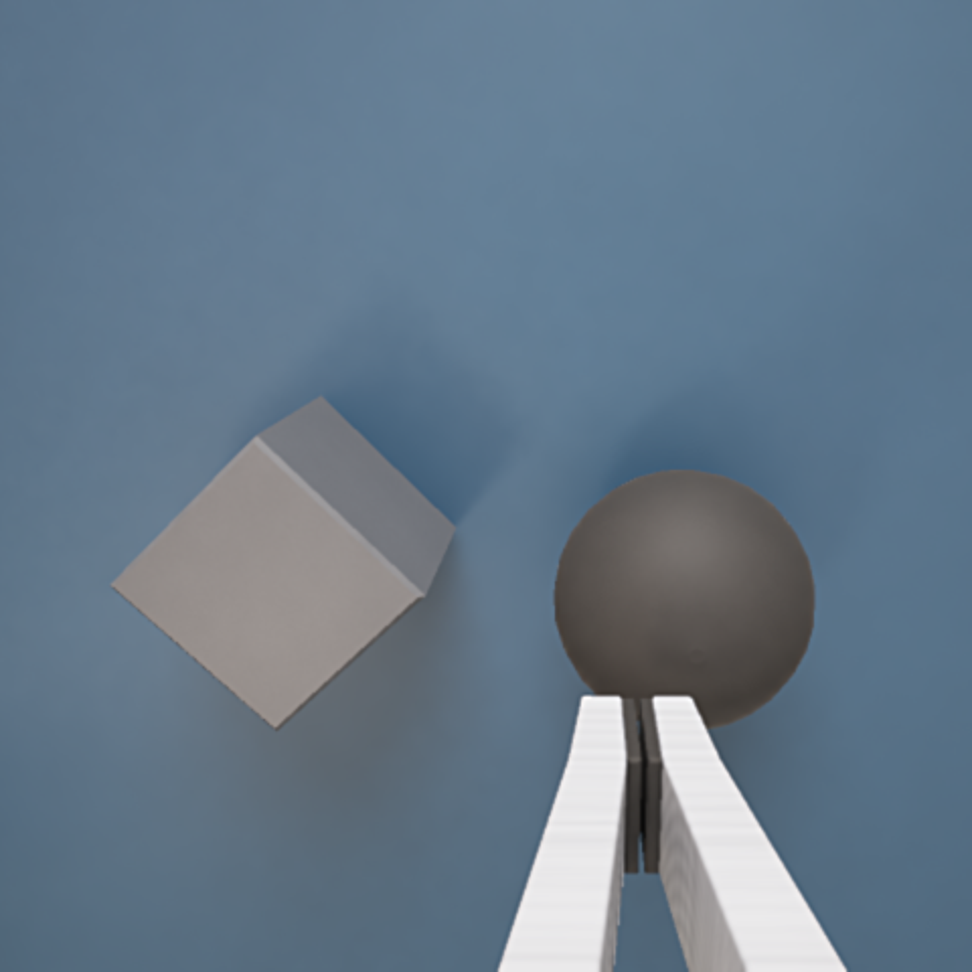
<question>Which horizontal and vertical shift centers the end effector on the ball at <685, 596>?</question>
<answer>The sideways and vertical offset from the gripper's axis to the ball at <685, 596> is 11 millimeters to the right and 18 millimeters up.</answer>
<question>Which horizontal and vertical shift centers the end effector on the cube at <290, 561>?</question>
<answer>The sideways and vertical offset from the gripper's axis to the cube at <290, 561> is 67 millimeters to the left and 22 millimeters up.</answer>
<question>Which horizontal and vertical shift centers the end effector on the surface at <962, 65>?</question>
<answer>The sideways and vertical offset from the gripper's axis to the surface at <962, 65> is 73 millimeters to the right and 121 millimeters up.</answer>
<question>Which horizontal and vertical shift centers the end effector on the surface at <572, 3>?</question>
<answer>The sideways and vertical offset from the gripper's axis to the surface at <572, 3> is 11 millimeters to the left and 133 millimeters up.</answer>
<question>How far is it, along the gripper's heading, from the fingertips to the ball at <685, 596>?</question>
<answer>For the fingertips to be even with the ball at <685, 596>, the arm must advance 24 millimeters.</answer>
